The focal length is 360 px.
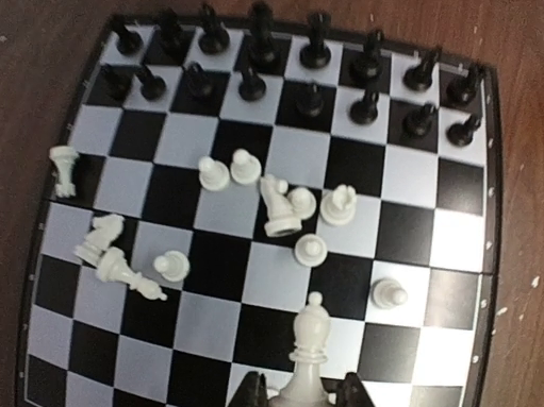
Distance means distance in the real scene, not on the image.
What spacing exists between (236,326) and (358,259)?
7.0cm

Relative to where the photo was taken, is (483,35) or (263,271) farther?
(483,35)

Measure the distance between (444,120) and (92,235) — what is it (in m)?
0.210

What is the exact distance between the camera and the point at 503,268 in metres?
0.187

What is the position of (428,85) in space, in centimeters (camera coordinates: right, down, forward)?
(9.2, -7.1, 19.1)

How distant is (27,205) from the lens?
0.211 metres

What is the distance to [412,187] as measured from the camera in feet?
0.604

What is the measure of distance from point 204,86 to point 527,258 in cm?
22.6

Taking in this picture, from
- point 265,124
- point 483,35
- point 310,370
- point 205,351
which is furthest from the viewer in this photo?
point 483,35

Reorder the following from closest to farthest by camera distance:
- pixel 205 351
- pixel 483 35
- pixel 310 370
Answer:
pixel 310 370 → pixel 205 351 → pixel 483 35

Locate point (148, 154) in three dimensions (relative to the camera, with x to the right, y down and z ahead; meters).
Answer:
(-0.070, -0.028, 0.195)

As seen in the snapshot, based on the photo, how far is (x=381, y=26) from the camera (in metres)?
0.227

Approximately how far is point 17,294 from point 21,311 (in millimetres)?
26

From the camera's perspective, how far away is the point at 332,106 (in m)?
0.196

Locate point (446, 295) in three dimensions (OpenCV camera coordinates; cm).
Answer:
(9.2, 5.0, 17.1)

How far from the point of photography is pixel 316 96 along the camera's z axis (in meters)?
0.187

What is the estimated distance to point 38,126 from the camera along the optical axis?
0.733 feet

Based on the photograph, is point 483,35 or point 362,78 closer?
point 362,78

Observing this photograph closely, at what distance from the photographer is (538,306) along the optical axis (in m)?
0.180

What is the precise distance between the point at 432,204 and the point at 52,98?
26.9cm

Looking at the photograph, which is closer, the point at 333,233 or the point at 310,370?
the point at 310,370

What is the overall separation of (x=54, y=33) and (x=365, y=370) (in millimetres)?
334

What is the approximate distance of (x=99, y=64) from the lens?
0.213 m
